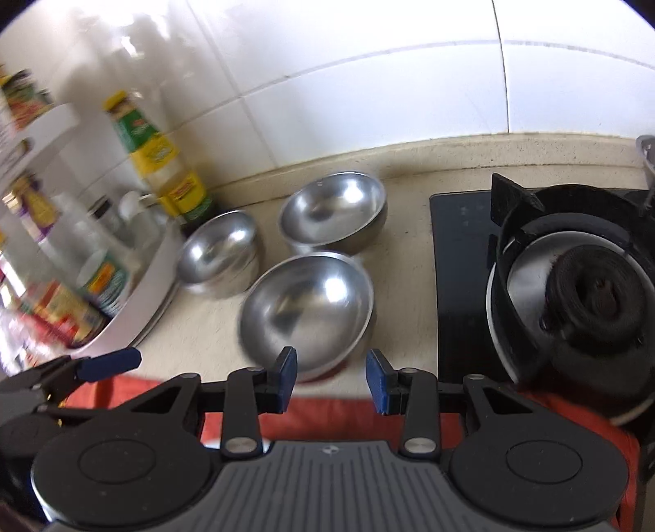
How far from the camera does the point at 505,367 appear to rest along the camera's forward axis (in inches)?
7.34

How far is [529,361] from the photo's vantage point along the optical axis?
5.84 inches

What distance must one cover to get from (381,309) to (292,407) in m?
0.113

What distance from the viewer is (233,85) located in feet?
1.020

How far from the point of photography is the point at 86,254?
0.271m

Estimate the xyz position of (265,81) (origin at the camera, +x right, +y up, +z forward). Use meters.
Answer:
(-0.077, 0.243, 0.304)

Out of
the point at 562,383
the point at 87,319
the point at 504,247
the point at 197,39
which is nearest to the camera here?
the point at 562,383

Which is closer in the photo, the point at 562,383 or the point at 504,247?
the point at 562,383

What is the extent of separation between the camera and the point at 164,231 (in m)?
0.392

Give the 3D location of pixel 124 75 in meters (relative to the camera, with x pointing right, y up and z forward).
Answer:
(-0.295, 0.298, 0.286)

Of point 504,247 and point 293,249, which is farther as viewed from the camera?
point 293,249

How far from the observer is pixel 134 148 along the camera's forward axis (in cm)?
31.1

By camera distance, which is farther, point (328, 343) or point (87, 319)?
point (87, 319)

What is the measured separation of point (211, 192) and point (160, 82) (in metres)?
0.201

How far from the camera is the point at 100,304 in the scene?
11.85 inches

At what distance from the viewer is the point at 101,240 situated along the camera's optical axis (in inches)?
11.62

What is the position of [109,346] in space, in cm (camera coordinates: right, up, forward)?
(-29.0, -8.4, 31.9)

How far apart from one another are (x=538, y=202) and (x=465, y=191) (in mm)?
137

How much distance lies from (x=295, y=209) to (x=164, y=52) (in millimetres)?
286

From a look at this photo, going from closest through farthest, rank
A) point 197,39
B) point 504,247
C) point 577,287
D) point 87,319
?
1. point 577,287
2. point 504,247
3. point 197,39
4. point 87,319

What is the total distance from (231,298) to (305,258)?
0.422 ft

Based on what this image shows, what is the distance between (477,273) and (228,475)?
9.99 inches

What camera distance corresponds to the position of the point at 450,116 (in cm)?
30.4
